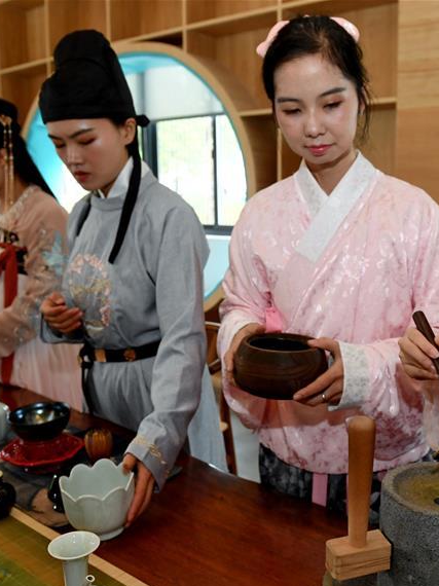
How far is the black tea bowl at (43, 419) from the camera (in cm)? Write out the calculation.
Endpoints: (9, 420), (70, 415)
Actual size ≈ 14.6 cm
Apparent size = √((70 − 9)² + (420 − 415)²) = 61 px
Focal length ≈ 640 px
Distance from the camera = focal length × actual size / apparent size = 640 × 14.6 / 61 = 153.2 cm
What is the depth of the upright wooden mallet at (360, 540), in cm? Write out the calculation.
Endpoints: (357, 416), (357, 578)
Actual size ≈ 22.4 cm
Apparent size = 578 − 416 = 162 px
Distance from the camera = focal length × actual size / apparent size = 640 × 22.4 / 162 = 88.5 cm
